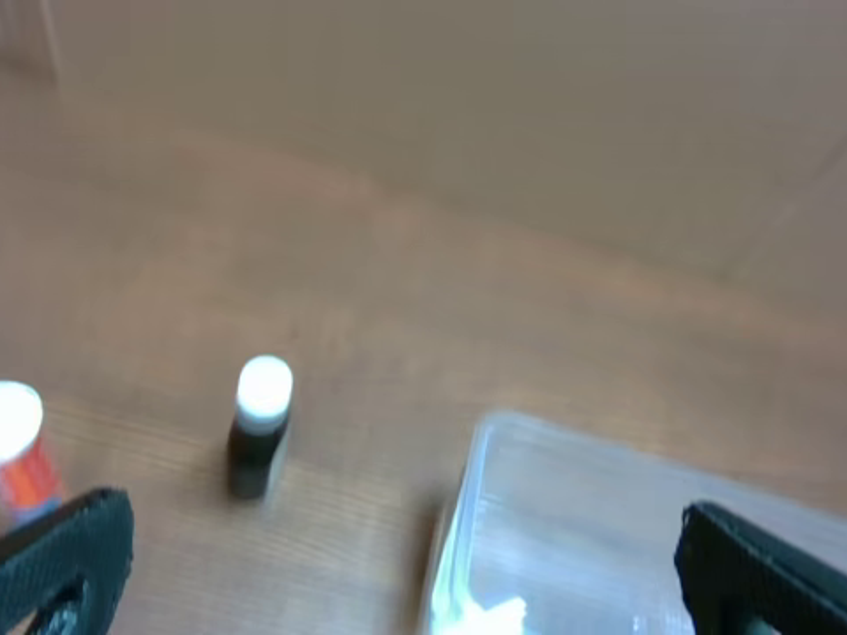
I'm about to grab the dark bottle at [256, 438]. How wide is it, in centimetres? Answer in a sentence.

Edge to edge, the dark bottle at [256, 438] spans 3.1 cm.

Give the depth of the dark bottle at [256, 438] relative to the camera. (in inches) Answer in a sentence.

The z-distance from the camera to the dark bottle at [256, 438] is 13.1 in.

